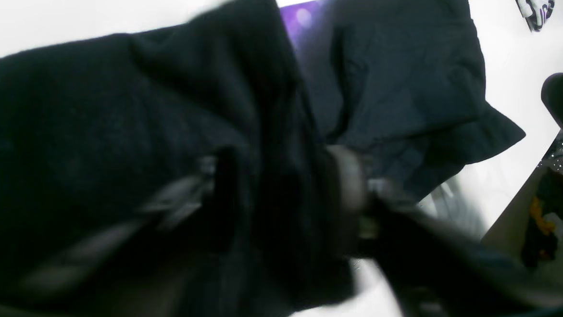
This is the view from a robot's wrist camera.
- What's the z-distance of the spot at pixel (330, 37) from the camera, in centimeters? Roughly is fine. Spell it out.
- Nineteen centimetres
- Length of the straight line joining the spot at pixel (370, 102) and the spot at pixel (489, 133), in centimeters? Roughly is fine. Spell it out.
- Eighteen centimetres
- Depth of the spot at pixel (489, 133) minus depth of the spot at pixel (46, 130), in centimeters? Roughly is fine. Spell it out.
- Seventeen centimetres
- Report the depth value at the spot at pixel (132, 161). In centimeters, please. Roughly is fine. Spell it out.
- Eleven centimetres
